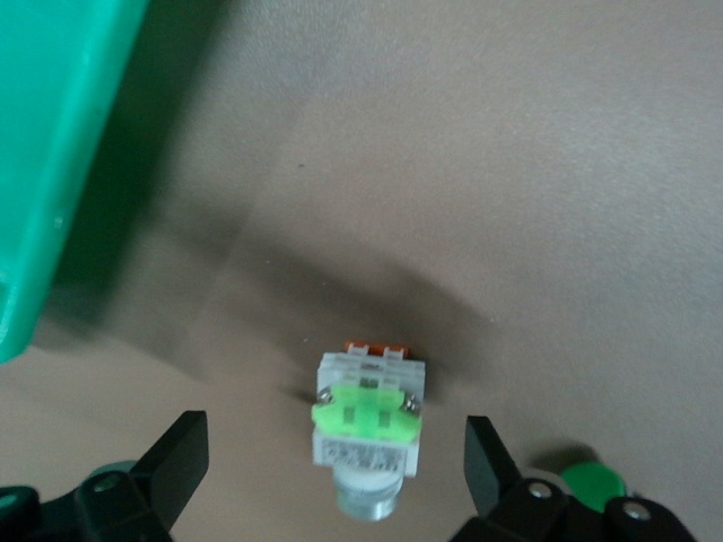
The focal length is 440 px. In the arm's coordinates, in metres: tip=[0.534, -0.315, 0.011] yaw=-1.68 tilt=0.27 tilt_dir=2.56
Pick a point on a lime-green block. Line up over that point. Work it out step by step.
Lime-green block: at (366, 433)
Going straight down, the gripper lands at: (337, 441)
Gap right in the picture ≈ 0.012 m
Gap up in the picture ≈ 0.014 m
Picture right, in the arm's axes = (cos(yaw), sin(yaw)) = (cos(-1.68), sin(-1.68)) = (-0.109, -0.994)
Picture up, in the arm's axes = (-sin(yaw), cos(yaw)) = (0.994, -0.109)
Move = gap right × picture right + gap up × picture up = 0.012 × (-0.109, -0.994) + 0.014 × (0.994, -0.109) = (0.013, -0.013) m
New position = tip + move = (0.534, -0.315) + (0.013, -0.013) = (0.547, -0.328) m
Length of the move = √(0.013² + (-0.013)²) = 0.018 m
Lined up before moving (within 0.02 m)? 0.018 < 0.02, so yes
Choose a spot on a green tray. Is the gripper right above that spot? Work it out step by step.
Green tray: at (57, 169)
Going straight down, the gripper lands at: (337, 441)
Gap right in the picture ≈ -0.076 m
Gap up in the picture ≈ 0.102 m
Picture right, in the arm's axes = (cos(yaw), sin(yaw)) = (cos(-1.68), sin(-1.68)) = (-0.109, -0.994)
Picture up, in the arm's axes = (-sin(yaw), cos(yaw)) = (0.994, -0.109)
Move = gap right × picture right + gap up × picture up = -0.076 × (-0.109, -0.994) + 0.102 × (0.994, -0.109) = (0.110, 0.064) m
New position = tip + move = (0.534, -0.315) + (0.110, 0.064) = (0.644, -0.251) m
Length of the move = √(0.110² + 0.064²) = 0.127 m
Lined up (within 0.02 m)? 0.127 ≥ 0.02, so no
